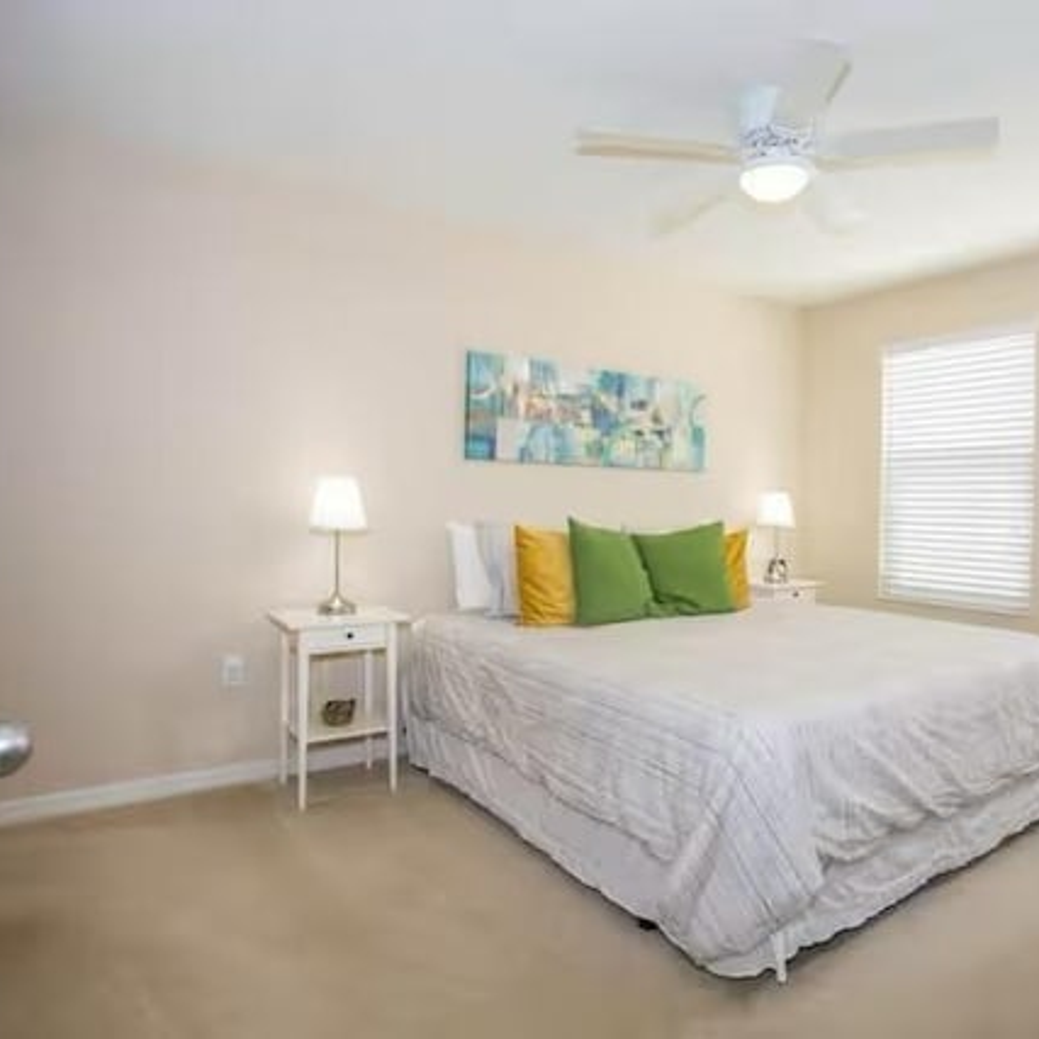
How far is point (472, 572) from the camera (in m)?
3.633
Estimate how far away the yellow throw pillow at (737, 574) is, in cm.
391.8
